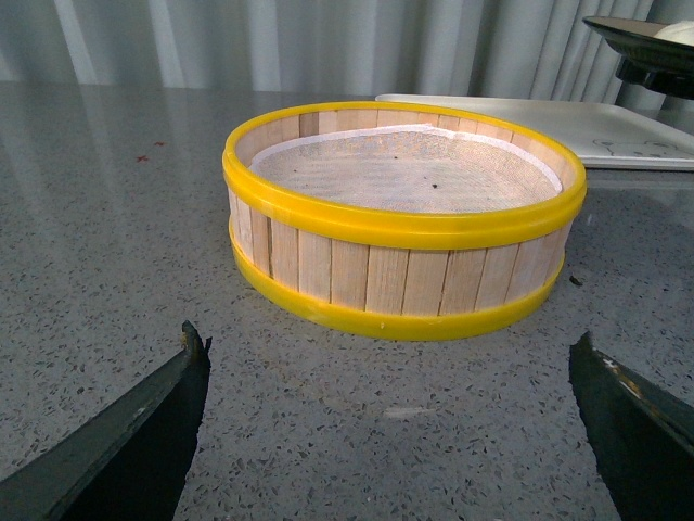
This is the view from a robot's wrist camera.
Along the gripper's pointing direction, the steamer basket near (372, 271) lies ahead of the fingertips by 8.9 cm.
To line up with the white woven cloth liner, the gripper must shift right.
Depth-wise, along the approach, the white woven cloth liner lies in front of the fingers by 25.5 cm.
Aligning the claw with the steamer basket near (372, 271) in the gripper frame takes 0.3 cm right and 2.9 cm down.
